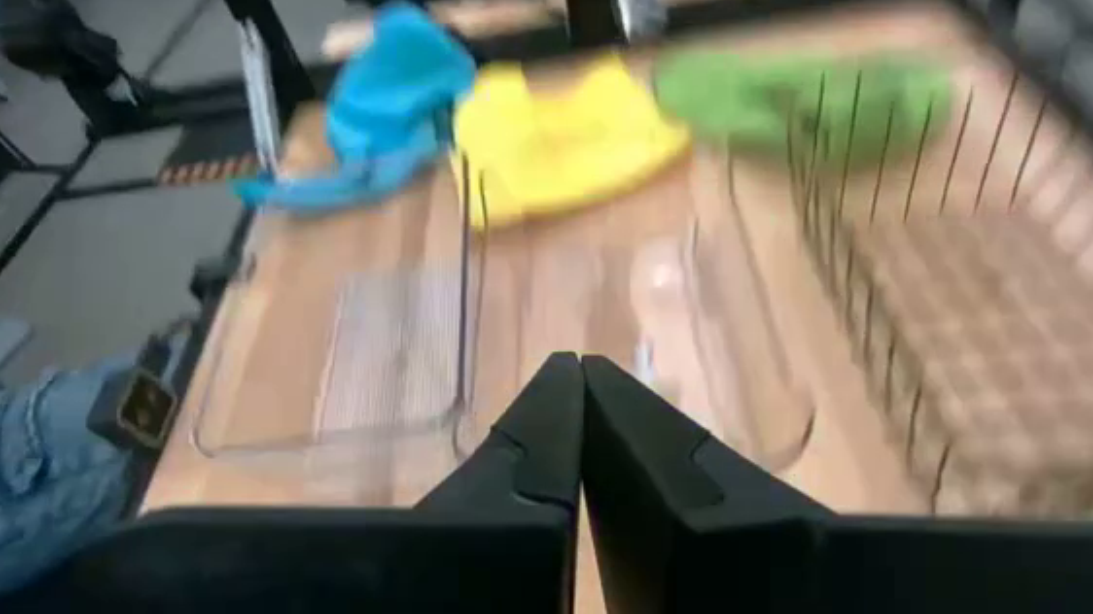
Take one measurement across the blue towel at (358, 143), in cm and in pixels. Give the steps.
True span ≈ 22.0 cm
Opposite edges: (301, 211), (448, 38)
Apparent span = √((448 - 301)² + (211 - 38)²) = 227 px
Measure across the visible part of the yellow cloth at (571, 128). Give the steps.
True span ≈ 18.6 cm
Opposite edges: (451, 155), (658, 109)
Apparent span = √((658 - 451)² + (155 - 109)²) = 212 px
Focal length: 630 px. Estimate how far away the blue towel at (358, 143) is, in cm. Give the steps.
Distance = focal length · true span / apparent span = 630 · 22.0 / 227 = 61.1 cm
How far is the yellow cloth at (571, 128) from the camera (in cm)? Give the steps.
Distance = focal length · true span / apparent span = 630 · 18.6 / 212 = 55.3 cm
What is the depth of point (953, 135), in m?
0.49
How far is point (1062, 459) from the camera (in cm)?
33.1
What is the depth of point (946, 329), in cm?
39.3
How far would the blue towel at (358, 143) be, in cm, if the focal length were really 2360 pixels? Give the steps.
Distance = focal length · true span / apparent span = 2360 · 22.0 / 227 = 228.7 cm
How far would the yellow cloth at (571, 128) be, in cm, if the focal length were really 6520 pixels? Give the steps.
Distance = focal length · true span / apparent span = 6520 · 18.6 / 212 = 572.0 cm
